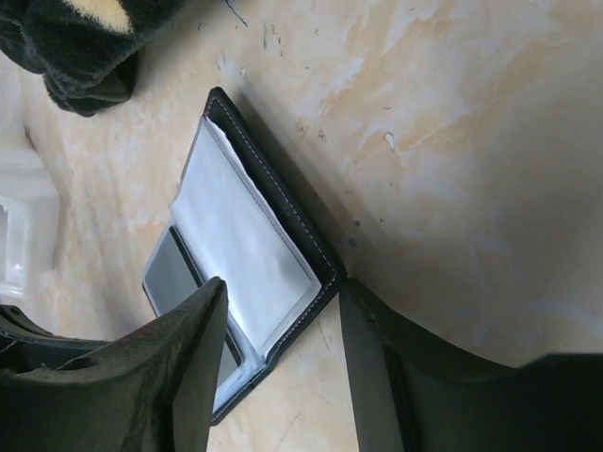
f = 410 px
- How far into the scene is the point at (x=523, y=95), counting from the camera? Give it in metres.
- About 0.108 m.
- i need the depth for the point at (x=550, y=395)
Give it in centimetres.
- Roughly 3.7 cm.
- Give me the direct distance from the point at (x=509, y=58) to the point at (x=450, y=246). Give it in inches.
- Roughly 2.1 in.
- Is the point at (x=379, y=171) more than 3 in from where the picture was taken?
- Yes
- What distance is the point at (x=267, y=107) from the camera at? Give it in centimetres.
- 17.7 cm, roughly.
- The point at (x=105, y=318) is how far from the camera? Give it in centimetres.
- Roughly 34.0 cm.
